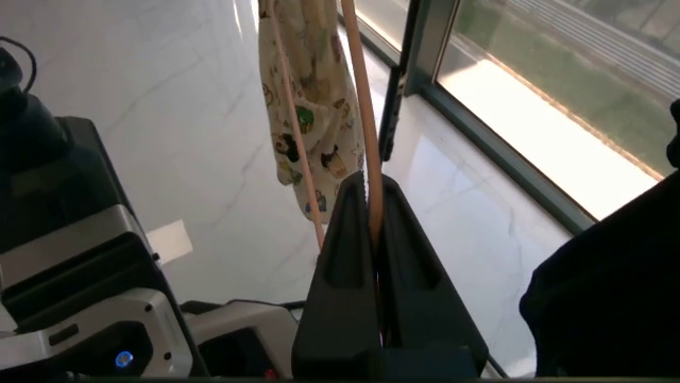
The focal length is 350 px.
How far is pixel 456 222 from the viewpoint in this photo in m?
1.353

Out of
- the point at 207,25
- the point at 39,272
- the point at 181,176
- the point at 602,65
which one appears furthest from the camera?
the point at 207,25

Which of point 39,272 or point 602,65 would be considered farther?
point 602,65

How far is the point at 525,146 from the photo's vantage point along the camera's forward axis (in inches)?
56.84

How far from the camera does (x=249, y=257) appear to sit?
1.217 meters

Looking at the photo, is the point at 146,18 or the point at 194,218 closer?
the point at 194,218

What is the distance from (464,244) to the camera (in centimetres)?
130.1

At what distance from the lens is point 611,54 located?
40.78 inches

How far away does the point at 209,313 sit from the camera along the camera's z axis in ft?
2.918

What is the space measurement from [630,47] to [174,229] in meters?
1.566

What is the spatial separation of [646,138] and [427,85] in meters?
0.935

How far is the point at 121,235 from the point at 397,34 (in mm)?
1830

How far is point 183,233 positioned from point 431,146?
1.098 m

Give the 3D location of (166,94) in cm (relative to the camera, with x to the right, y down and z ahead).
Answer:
(-84.7, -48.2, 168.7)

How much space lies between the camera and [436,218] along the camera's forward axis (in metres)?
1.364

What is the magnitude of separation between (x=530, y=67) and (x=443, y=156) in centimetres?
47.3

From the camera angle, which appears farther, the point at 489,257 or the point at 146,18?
the point at 146,18

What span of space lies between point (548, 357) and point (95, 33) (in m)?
2.578

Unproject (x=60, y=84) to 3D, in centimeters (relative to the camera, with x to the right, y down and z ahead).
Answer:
(-139.3, -53.8, 170.4)

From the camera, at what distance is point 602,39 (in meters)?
1.039

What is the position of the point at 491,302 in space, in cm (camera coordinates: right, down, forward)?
(52.1, 37.7, 117.7)

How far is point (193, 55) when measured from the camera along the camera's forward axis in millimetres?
1877

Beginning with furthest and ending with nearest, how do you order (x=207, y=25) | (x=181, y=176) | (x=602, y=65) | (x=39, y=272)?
(x=207, y=25) → (x=181, y=176) → (x=602, y=65) → (x=39, y=272)
